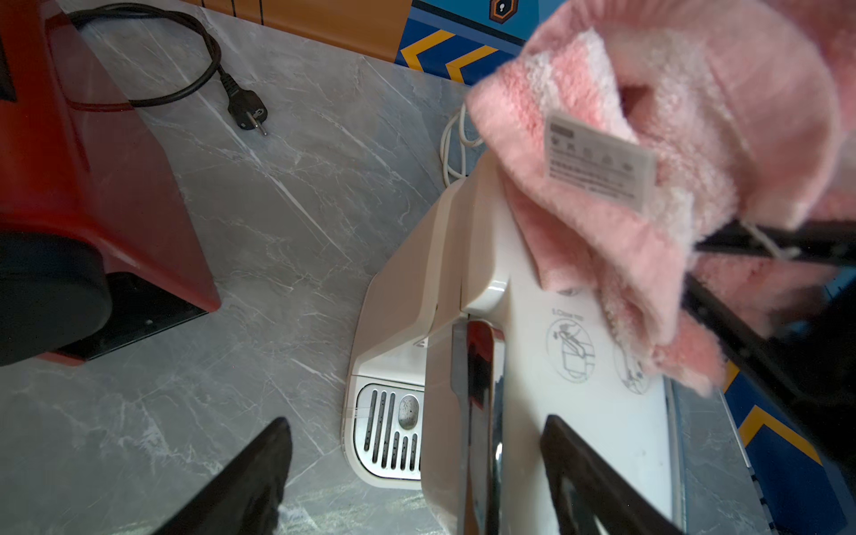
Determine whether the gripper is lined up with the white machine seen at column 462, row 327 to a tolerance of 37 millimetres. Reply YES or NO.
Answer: YES
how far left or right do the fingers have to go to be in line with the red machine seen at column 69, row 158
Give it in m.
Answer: left: 0.155 metres
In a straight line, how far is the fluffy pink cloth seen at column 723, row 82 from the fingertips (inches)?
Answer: 5.2 inches
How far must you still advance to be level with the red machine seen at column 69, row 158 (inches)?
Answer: 3.0 inches
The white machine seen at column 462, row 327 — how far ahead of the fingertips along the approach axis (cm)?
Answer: 3.8 centimetres
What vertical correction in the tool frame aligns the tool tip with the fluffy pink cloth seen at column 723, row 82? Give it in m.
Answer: up: 0.092 metres
